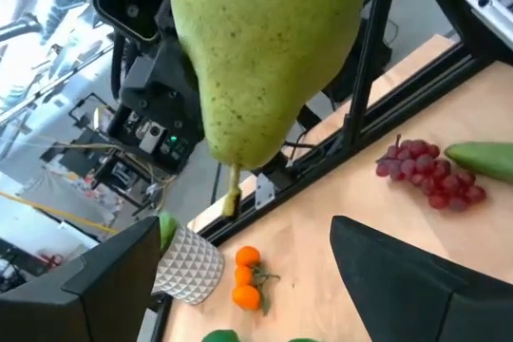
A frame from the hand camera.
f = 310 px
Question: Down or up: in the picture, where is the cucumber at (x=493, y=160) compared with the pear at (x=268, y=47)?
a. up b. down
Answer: b.

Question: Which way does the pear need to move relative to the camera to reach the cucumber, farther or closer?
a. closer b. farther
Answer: b.

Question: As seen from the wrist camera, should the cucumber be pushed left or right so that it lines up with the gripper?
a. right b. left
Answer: b.

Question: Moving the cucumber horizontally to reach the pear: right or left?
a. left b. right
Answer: a.

